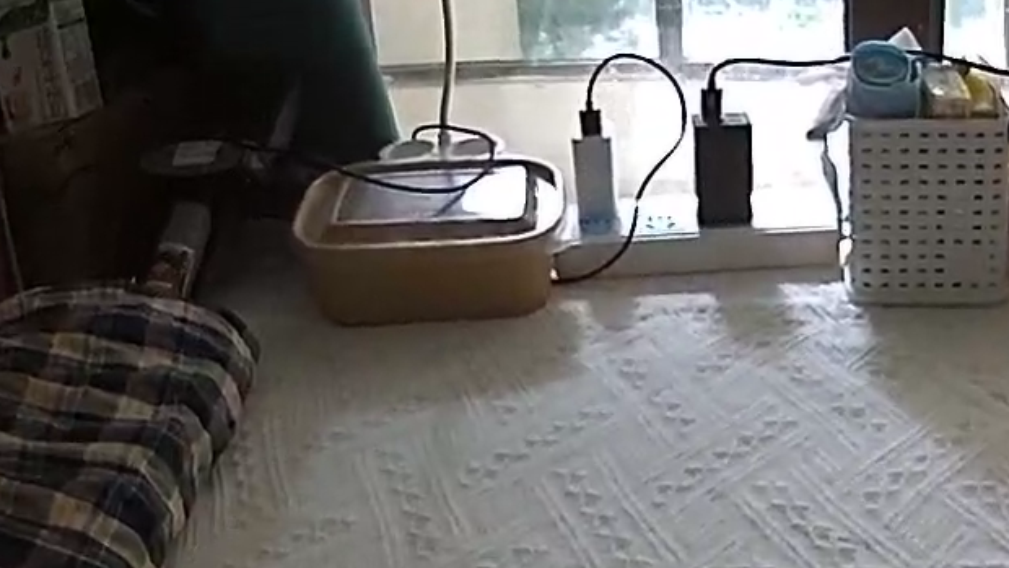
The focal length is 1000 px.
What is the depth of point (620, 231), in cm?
64.2
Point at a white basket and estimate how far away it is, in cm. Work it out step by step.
Position in the image: (921, 179)
Edge pixels: (848, 207), (1008, 207)
Apparent size = 1008 - 848 = 160 px
True size ≈ 9.3 cm
Distance = focal length × true size / apparent size = 1000 × 9.3 / 160 = 58.1 cm
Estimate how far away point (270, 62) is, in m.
0.650
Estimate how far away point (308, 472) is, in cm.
45.5
